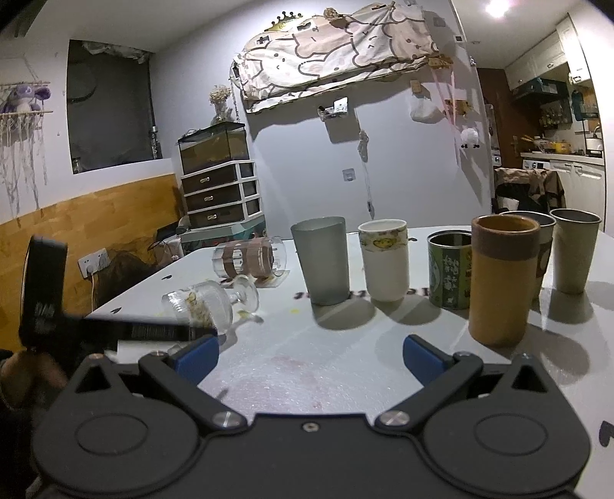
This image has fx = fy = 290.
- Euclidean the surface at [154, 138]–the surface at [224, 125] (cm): 64
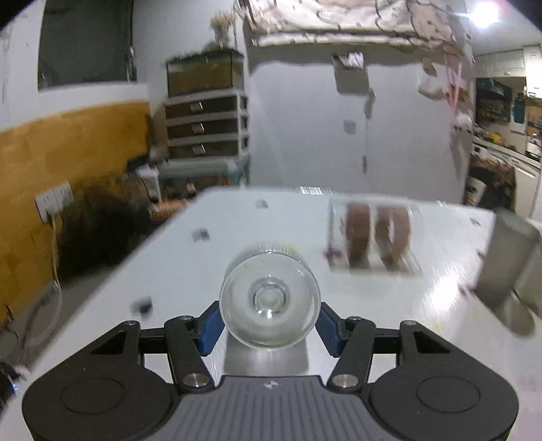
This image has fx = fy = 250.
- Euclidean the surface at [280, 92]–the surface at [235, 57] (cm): 27
